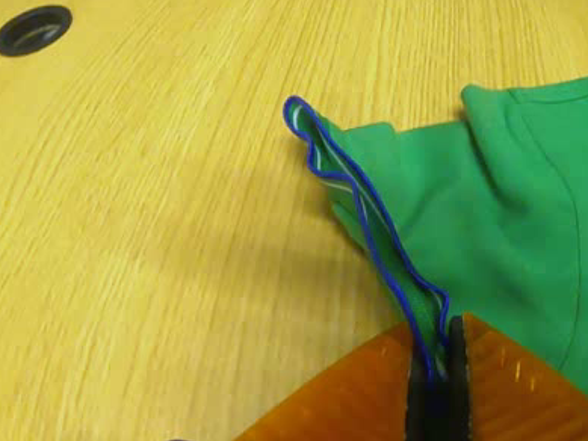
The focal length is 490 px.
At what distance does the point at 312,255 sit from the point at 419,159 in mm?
52

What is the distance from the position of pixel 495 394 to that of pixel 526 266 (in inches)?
2.12

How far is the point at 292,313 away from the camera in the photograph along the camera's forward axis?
5.60 inches

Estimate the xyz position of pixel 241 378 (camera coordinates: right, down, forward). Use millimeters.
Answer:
(-18, 52, 135)

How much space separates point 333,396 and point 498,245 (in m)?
0.073

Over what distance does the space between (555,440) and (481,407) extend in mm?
19

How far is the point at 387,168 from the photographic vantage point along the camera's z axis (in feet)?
0.508

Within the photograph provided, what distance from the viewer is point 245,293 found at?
0.481ft

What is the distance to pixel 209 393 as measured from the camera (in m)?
0.134

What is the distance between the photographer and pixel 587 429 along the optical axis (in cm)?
8.0

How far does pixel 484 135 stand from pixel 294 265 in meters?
0.080

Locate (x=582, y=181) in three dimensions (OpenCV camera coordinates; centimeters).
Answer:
(9.7, -1.2, 14.2)

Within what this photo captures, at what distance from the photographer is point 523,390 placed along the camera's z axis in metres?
0.098

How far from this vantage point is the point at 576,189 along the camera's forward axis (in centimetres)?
14.1

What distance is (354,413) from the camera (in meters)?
0.099

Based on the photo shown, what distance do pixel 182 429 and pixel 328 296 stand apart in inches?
2.58

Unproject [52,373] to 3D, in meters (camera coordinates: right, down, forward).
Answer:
(-0.083, 0.061, 0.139)

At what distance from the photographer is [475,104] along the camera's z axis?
0.515 feet
